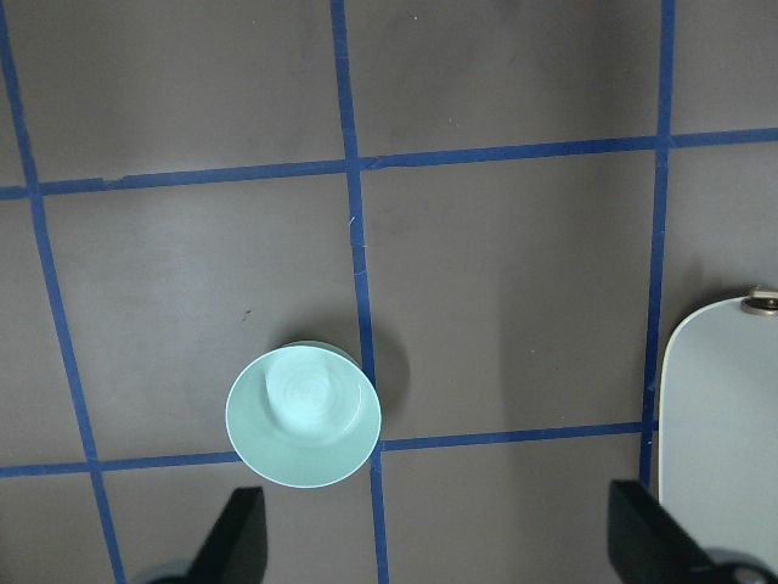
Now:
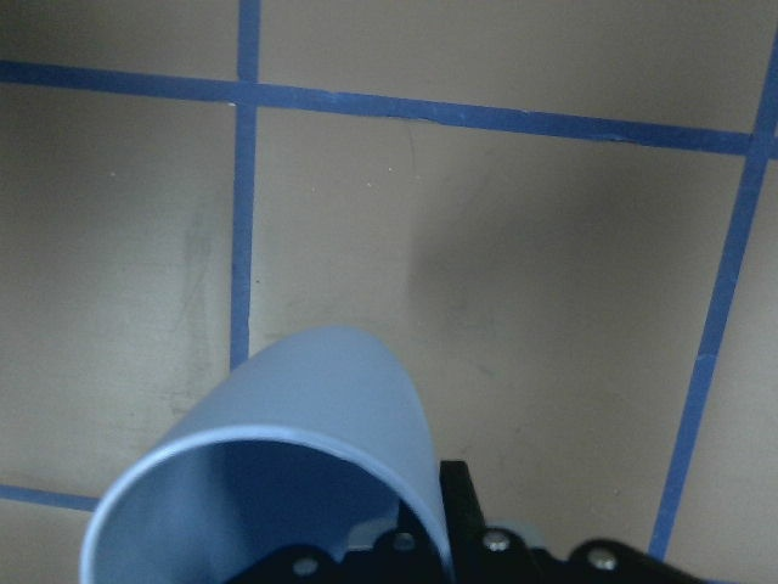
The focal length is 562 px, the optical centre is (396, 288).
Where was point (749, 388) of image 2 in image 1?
out of view
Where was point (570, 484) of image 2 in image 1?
[593, 71]
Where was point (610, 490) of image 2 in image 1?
[622, 70]
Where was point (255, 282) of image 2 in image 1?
out of view
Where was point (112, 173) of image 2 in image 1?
out of view
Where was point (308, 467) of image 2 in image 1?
out of view
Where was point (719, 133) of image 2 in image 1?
out of view
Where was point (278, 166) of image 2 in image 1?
out of view
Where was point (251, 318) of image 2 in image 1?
out of view
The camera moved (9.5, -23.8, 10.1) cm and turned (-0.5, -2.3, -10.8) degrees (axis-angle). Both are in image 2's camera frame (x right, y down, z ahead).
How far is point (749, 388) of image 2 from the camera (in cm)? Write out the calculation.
Match in image 1: out of view, so can't triangulate
Depth: about 28.2 cm
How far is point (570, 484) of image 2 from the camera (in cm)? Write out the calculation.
Match in image 1: (593, 71)
Lens distortion: small
Without the rotation = (593, 71) rotated by (0.5, 2.3, 10.8) degrees = (658, 106)
Shift in y = 106 - 484 = -378 px
Pixels from centre = 106 - 288 = -182 px
Depth = (focal length * move down - pixels from centre * move ahead) / shift = (562 * (-23.8) - (-182) * 10.1) / (-378) = (-13375.6 - (-1838.2)) / (-378) = -11537.4 / (-378) = 30.5 cm
